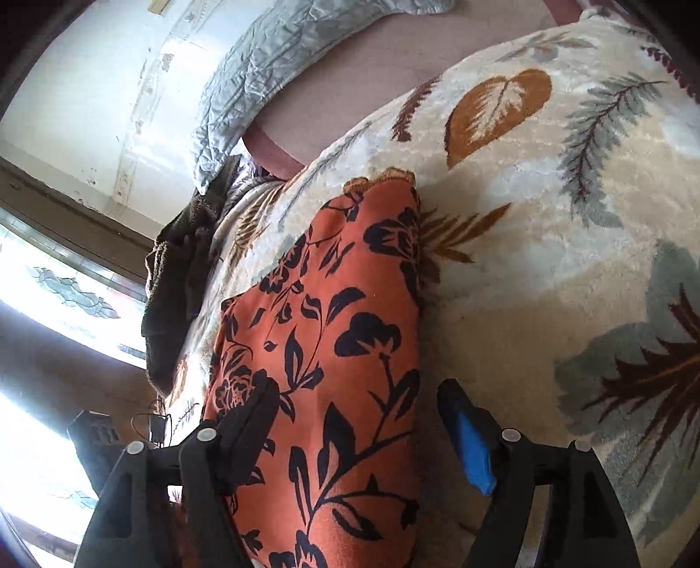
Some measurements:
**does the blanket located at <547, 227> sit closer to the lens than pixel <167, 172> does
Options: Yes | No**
Yes

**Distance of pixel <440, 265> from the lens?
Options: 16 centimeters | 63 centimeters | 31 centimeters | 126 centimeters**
16 centimeters

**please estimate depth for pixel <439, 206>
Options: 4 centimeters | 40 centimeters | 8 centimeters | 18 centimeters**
18 centimeters

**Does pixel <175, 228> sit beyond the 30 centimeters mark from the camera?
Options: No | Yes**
Yes

